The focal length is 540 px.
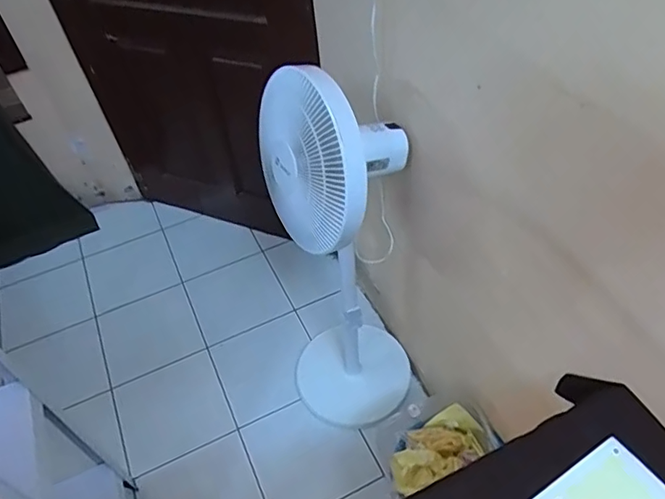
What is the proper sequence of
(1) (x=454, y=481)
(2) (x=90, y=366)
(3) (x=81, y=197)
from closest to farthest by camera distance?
(1) (x=454, y=481), (2) (x=90, y=366), (3) (x=81, y=197)

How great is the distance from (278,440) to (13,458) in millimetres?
632

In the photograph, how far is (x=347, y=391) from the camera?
1.61 meters

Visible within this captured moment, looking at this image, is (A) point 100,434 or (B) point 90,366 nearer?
(A) point 100,434

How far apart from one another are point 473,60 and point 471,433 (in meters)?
0.79

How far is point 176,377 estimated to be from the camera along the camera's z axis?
66.72 inches

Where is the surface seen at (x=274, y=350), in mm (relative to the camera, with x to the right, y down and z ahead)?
(-184, 322, 1739)

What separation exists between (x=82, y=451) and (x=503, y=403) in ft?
3.25

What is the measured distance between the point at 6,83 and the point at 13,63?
30.4 cm

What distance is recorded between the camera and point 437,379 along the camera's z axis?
1324 millimetres

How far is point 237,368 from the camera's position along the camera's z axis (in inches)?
67.70

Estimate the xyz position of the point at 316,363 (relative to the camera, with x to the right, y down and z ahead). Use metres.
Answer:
(-0.048, 0.353, 1.676)

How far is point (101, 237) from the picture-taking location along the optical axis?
2095mm

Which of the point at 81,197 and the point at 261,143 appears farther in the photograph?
the point at 81,197

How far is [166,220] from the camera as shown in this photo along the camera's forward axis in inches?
82.81

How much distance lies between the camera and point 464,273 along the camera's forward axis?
4.022 feet

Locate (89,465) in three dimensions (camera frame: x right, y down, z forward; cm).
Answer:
(-58.9, 52.4, 132.8)

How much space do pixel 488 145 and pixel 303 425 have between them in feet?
2.95

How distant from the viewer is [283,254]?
198.7 centimetres

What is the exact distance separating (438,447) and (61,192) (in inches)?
66.09

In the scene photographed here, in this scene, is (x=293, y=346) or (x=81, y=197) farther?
(x=81, y=197)

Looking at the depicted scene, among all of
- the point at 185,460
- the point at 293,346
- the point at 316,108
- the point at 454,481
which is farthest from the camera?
the point at 293,346

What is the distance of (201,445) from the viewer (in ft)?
4.99
